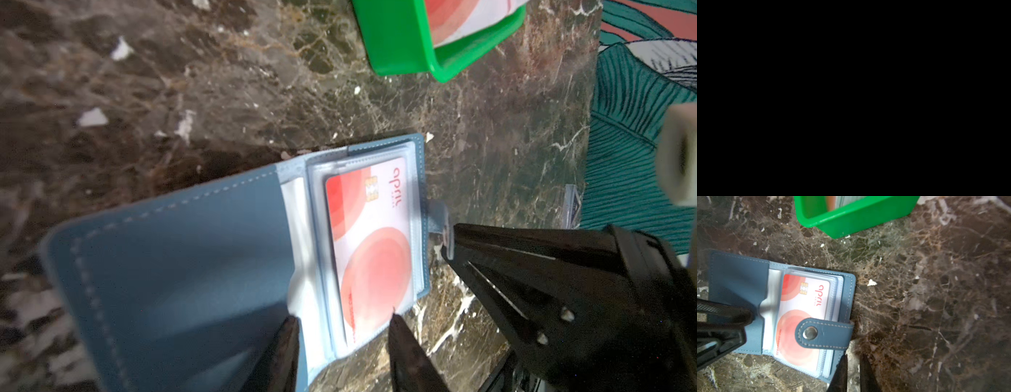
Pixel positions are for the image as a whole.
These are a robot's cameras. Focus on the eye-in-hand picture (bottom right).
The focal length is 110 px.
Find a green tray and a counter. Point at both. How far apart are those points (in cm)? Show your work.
Green tray: at (849, 224), depth ≈ 9.2 cm
Counter: at (935, 281), depth ≈ 9.3 cm
Gap across the image ≈ 8.4 cm
Depth gap = 9.3 − 9.2 = 0.1 cm
Total distance = √(gap across the image² + depth gap²) = √(8.4² + 0.1²) = 8.4 cm
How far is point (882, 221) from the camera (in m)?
0.098
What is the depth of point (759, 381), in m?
0.141
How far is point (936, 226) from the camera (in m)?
0.092
